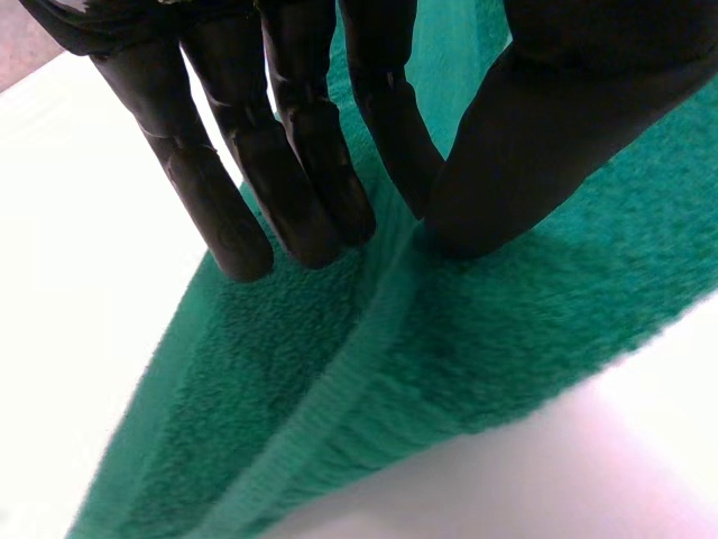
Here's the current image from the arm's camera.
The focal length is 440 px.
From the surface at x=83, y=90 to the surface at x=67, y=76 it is 9.3 cm.
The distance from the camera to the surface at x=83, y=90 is 39.7 cm.
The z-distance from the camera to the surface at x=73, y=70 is 47.0 cm.
